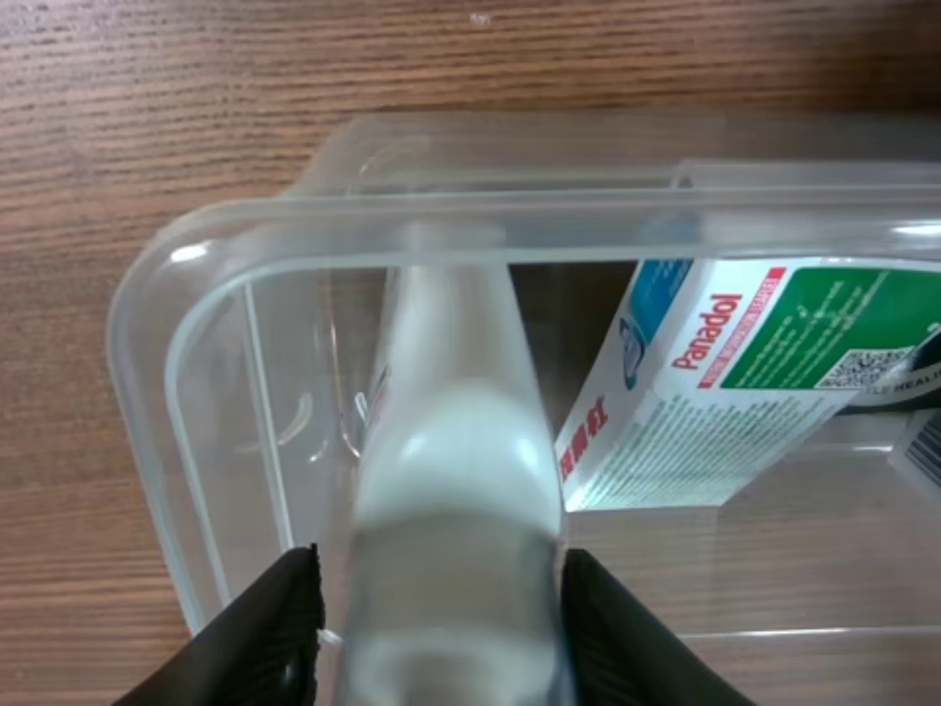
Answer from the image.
Operator: Tell me the sideways distance I'd have to cover to line up with the container near 828,552. Use cm.
Robot: The side-to-side move that centers the gripper on the container near 828,552 is 15.4 cm to the right.
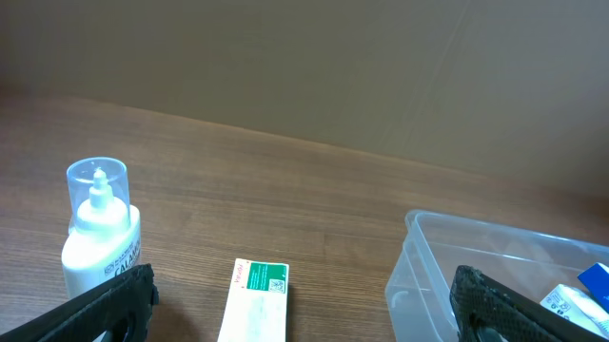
Operator: Tell me the sideways distance I'd have to cover to line up with the container near 534,260. Use cm.
Robot: The side-to-side move that centers the gripper on the container near 534,260 is 23.8 cm to the right.
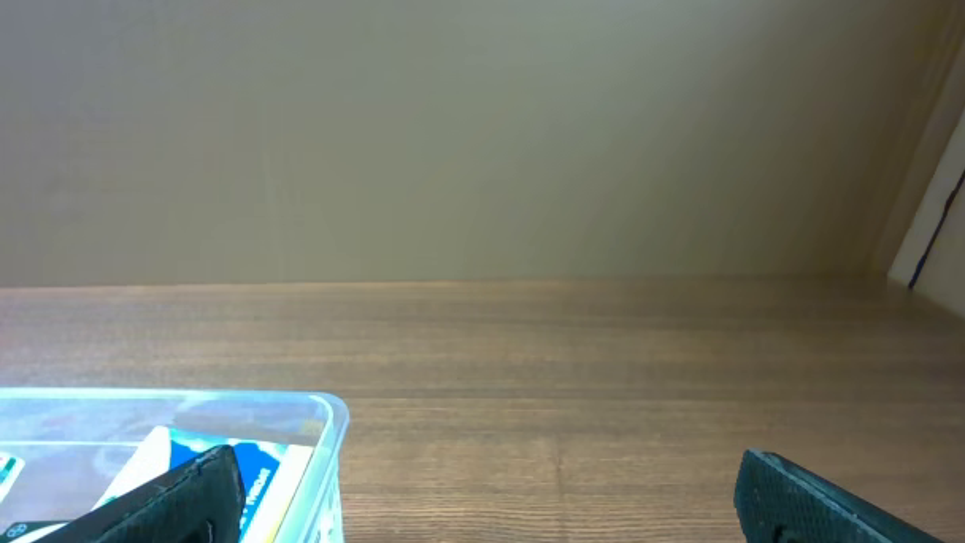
Operator: Tell me the sideways distance I'd have to cover to line up with the container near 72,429. Use cm.
Robot: The side-to-side move that centers the gripper on the container is 22.8 cm to the left.
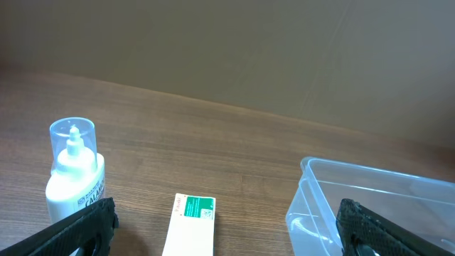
Operator: Tell me the sideways distance I'd have to cover to line up with the small bottle. Use cm.
Robot: The side-to-side move that centers the gripper on the small bottle is 12.4 cm to the left.
